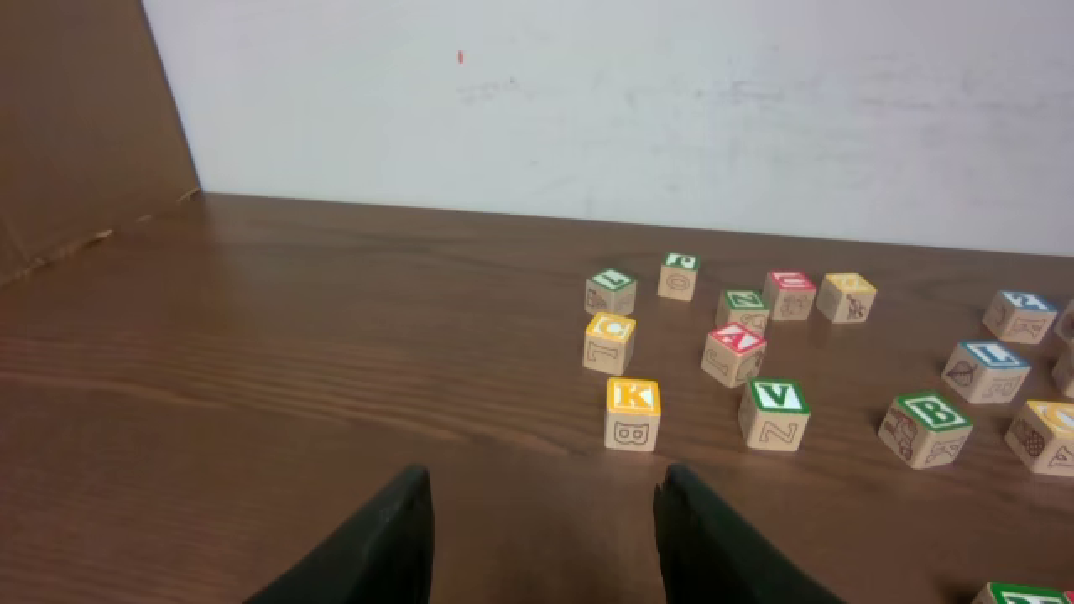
Q: Which direction, left or right, in the image should the red-faced cube at [732, 358] be carried to place it onto the block at [927, 428]?
A: Right.
Q: Swiping on a touchscreen showing this image from the wooden cube at [631, 418] straight over to the block at [927, 428], would the swipe go right or left?
A: Right.
